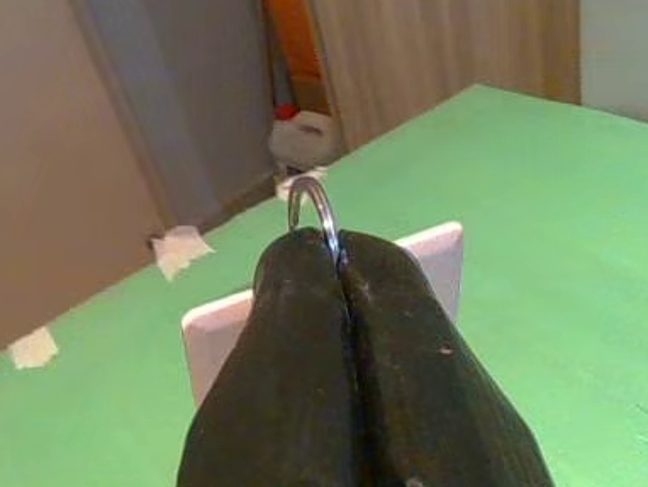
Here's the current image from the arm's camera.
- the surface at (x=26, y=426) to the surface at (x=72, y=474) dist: 6 centimetres
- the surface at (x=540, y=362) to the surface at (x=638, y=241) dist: 12 centimetres
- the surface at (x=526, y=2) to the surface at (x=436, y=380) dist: 78 centimetres
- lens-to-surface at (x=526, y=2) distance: 76 centimetres
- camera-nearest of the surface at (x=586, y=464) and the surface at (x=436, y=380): the surface at (x=436, y=380)
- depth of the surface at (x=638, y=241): 46 centimetres
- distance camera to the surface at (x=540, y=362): 40 centimetres
